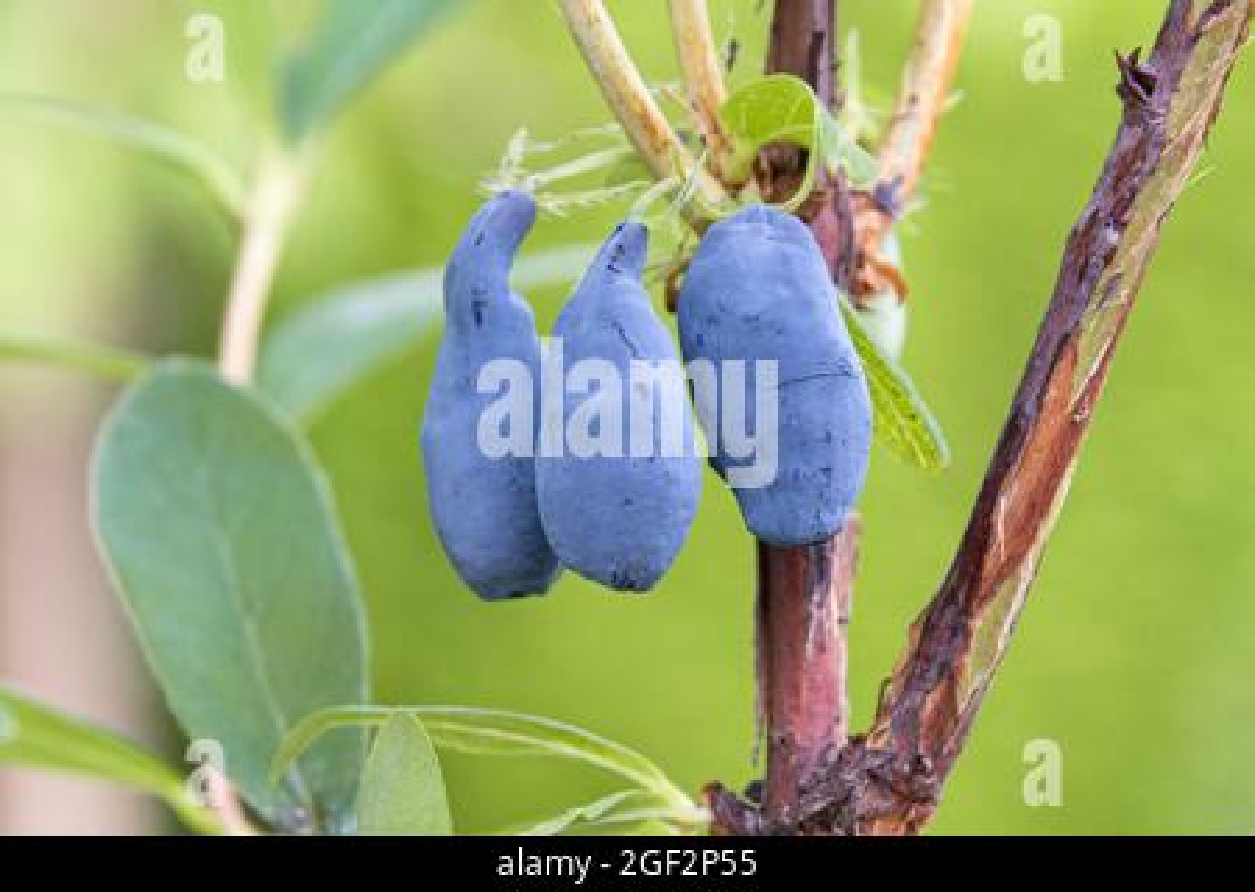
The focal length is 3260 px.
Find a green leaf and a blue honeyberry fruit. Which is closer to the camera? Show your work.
Green leaf: at (232, 581), depth ≈ 20.7 cm
Blue honeyberry fruit: at (455, 413), depth ≈ 16.0 cm
Comparison: 16.0 < 20.7
Answer: blue honeyberry fruit
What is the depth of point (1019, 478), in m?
0.159
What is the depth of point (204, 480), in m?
0.208
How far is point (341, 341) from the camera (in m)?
0.248
